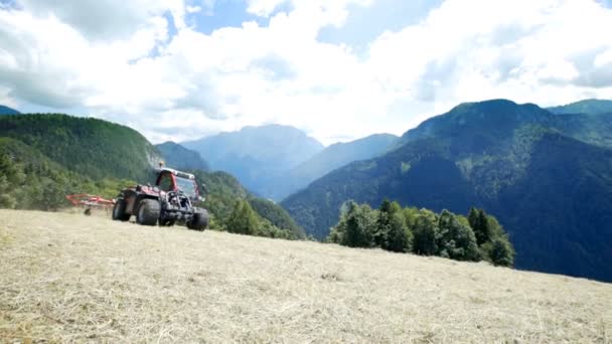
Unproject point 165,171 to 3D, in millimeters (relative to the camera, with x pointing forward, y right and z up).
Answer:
(17297, -7422, 27)

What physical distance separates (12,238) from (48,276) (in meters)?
3.10

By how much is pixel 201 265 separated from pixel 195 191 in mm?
11465

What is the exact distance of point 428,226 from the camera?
43.2 m

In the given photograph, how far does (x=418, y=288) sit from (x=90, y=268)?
6.11 meters

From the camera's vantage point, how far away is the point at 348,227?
132ft

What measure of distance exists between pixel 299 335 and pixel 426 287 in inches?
178

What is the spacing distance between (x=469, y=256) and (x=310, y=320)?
44.7 metres

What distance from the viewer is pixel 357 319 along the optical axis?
14.1 ft

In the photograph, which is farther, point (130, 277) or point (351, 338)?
point (130, 277)

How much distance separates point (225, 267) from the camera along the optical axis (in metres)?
6.61

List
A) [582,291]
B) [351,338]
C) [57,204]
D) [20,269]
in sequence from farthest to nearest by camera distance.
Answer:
[57,204], [582,291], [20,269], [351,338]

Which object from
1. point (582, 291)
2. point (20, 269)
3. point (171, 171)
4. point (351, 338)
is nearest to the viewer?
point (351, 338)

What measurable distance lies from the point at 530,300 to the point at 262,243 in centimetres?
870

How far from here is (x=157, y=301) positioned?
4.10 m

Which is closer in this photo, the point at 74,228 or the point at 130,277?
the point at 130,277

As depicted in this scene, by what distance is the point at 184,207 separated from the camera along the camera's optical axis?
15.6m

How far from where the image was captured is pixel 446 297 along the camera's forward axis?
632cm

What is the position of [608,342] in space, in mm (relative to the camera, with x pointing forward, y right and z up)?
(4406, 4073, -2297)

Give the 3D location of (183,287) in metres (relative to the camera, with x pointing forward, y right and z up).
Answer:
(4.80, -1.79, -1.69)

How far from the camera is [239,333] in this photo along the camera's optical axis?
3.51 m

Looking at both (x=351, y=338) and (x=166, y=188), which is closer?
(x=351, y=338)

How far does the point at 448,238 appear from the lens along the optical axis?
1699 inches
